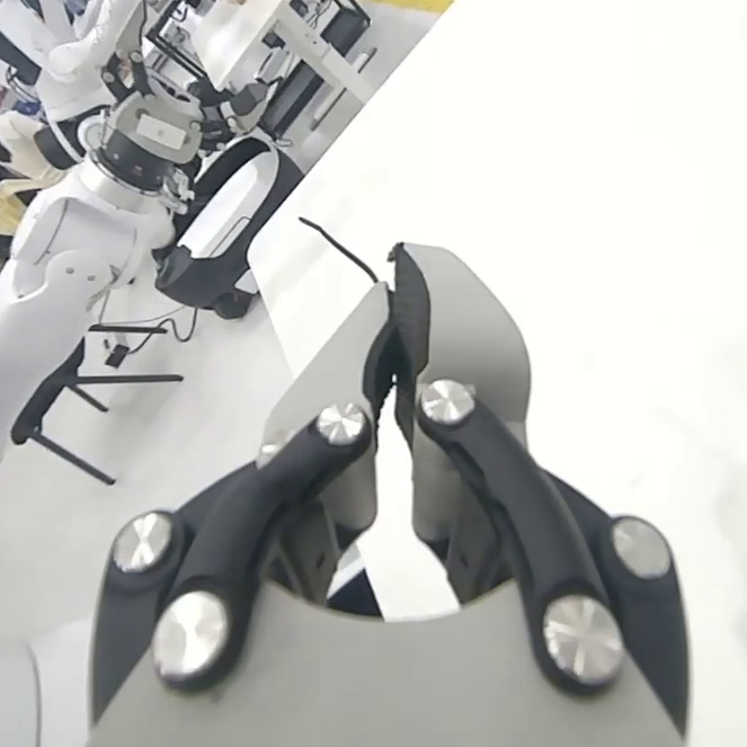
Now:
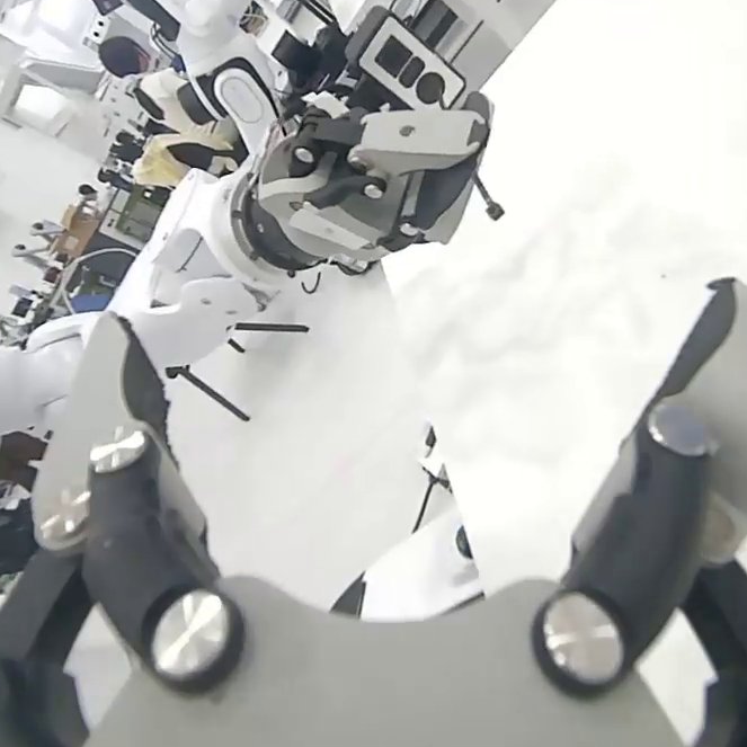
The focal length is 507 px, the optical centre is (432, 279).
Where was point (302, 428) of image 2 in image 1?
[170, 488]
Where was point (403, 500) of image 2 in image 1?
hidden
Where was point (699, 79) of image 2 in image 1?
[479, 142]
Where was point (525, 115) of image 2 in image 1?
[371, 164]
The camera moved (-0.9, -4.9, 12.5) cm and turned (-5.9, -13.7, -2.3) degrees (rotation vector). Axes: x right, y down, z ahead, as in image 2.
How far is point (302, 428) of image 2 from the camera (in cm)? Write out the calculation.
Match in image 1: (170, 488)
Lens distortion: small
Without the rotation = (170, 488) rotated by (5.9, 13.7, 2.3) degrees = (309, 407)
Parallax in y = 407 - 428 = -21 px
Pixels from centre = 407 - 279 = 128 px
Depth = (focal length * move down - pixels from centre * move ahead) / parallax = (507 * (-4.9) - 128 * 12.5) / (-21) = (-2484.3 - 1600) / (-21) = -4084.3 / (-21) = 194.5 cm
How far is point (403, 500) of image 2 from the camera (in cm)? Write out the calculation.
Match in image 1: hidden, so can't triangulate
Estimated depth ~ 141.7 cm
